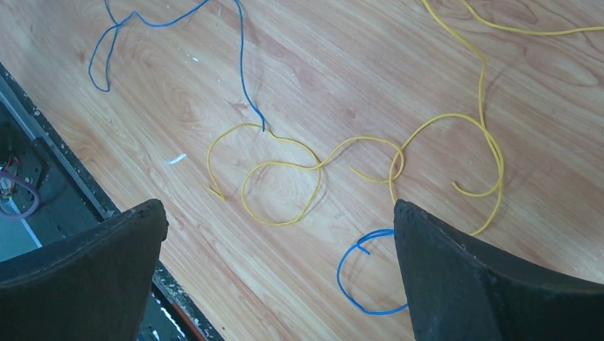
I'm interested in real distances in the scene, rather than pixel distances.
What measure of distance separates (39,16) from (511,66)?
583 millimetres

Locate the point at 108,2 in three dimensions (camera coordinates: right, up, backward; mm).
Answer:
(-228, 199, -431)

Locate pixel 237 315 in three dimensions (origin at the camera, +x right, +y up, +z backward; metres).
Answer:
(-0.064, -0.143, -0.371)

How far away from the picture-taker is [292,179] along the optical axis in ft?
1.080

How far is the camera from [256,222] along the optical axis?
1.153ft

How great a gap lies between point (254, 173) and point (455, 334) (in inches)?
10.70

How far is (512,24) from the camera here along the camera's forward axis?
0.794 ft

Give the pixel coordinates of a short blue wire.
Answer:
[339,278]

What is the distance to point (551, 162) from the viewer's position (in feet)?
0.782

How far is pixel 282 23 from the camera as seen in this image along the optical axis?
32.2 centimetres

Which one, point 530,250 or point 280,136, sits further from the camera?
point 280,136

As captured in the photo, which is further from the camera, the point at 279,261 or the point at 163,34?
the point at 163,34

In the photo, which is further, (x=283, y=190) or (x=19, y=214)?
(x=19, y=214)

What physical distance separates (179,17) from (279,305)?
299 millimetres

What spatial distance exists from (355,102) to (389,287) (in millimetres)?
146

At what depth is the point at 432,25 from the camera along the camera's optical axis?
0.265 metres

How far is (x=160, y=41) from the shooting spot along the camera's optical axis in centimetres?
39.4

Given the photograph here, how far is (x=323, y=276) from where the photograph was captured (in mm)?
322

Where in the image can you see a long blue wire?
(186,15)
